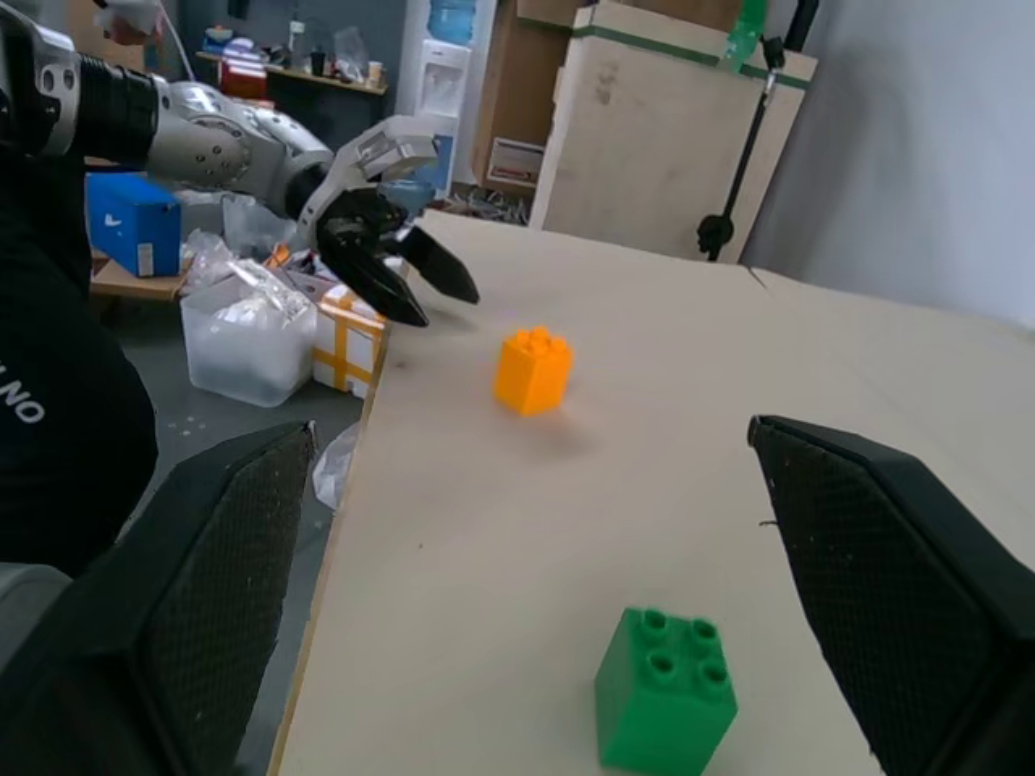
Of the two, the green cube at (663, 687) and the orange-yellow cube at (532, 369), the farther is the orange-yellow cube.
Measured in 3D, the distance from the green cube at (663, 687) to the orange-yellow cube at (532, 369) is 20.0 cm.
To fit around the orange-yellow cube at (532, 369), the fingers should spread 4.3 cm.
